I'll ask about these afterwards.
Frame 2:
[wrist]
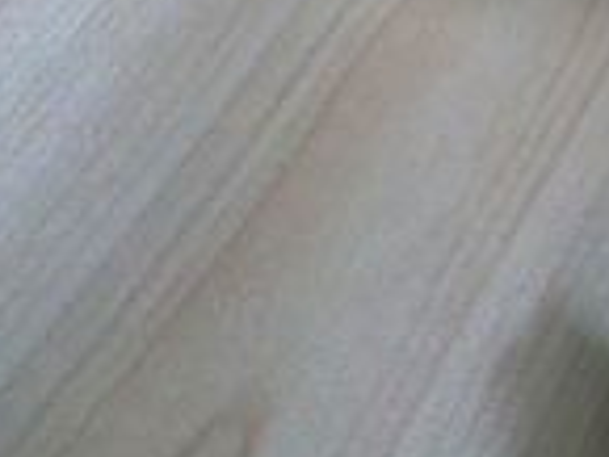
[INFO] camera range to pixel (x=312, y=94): 113 millimeters
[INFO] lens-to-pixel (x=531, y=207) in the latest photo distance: 112 millimeters
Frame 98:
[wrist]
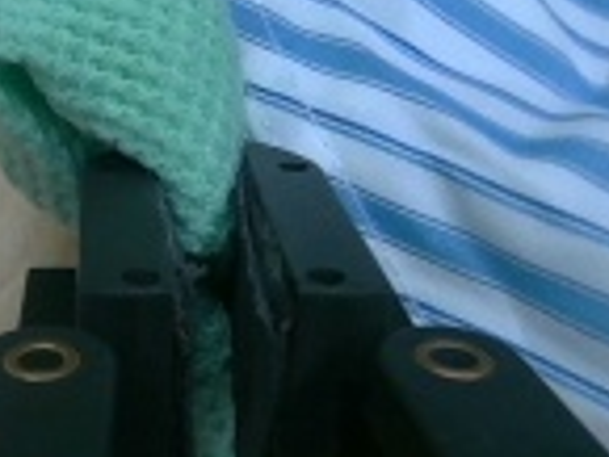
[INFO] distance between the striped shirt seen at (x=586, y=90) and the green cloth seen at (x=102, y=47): 59 millimeters
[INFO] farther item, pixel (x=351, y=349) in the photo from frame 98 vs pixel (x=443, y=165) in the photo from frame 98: pixel (x=443, y=165) in the photo from frame 98
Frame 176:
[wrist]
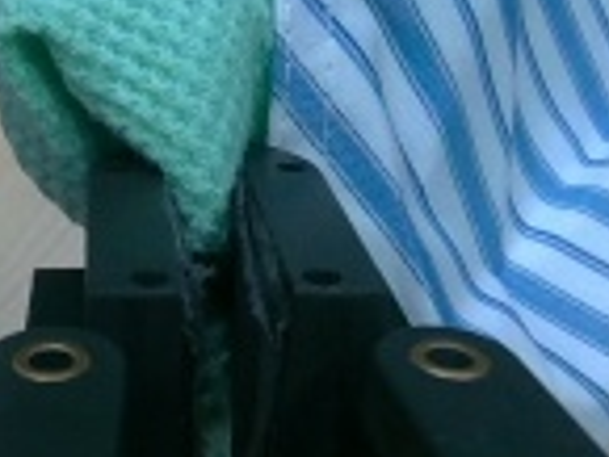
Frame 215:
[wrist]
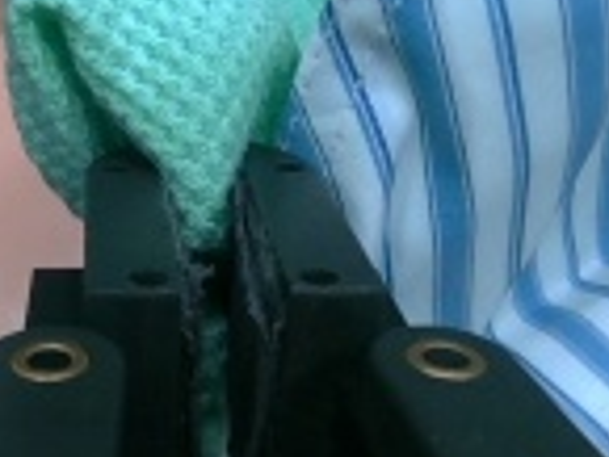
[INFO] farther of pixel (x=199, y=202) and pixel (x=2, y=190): pixel (x=2, y=190)
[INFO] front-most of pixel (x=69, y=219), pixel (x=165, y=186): pixel (x=165, y=186)
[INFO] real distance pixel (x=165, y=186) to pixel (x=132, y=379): 28 millimeters
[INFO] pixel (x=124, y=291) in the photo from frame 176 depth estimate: 78 millimeters
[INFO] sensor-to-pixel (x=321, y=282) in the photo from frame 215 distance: 84 millimeters
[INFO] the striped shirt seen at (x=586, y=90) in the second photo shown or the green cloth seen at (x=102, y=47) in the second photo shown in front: the green cloth
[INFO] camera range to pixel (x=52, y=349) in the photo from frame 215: 74 millimeters
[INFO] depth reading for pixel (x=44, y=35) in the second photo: 87 millimeters
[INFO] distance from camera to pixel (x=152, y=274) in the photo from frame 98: 77 millimeters
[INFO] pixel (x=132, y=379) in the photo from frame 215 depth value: 81 millimeters
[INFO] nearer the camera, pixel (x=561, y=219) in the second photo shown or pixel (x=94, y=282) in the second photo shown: pixel (x=94, y=282) in the second photo shown
